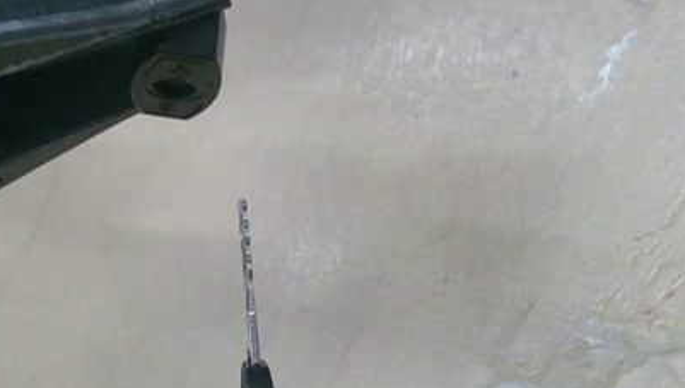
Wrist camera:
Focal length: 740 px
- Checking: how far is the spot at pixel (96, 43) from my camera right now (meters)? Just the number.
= 0.173
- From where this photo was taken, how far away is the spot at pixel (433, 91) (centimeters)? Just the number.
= 31.7
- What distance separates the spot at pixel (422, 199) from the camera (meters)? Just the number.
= 0.309
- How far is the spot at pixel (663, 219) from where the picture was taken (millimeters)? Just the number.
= 267
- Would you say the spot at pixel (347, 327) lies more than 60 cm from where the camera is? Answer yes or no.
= no
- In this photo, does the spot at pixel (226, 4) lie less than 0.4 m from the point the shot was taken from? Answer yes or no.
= yes
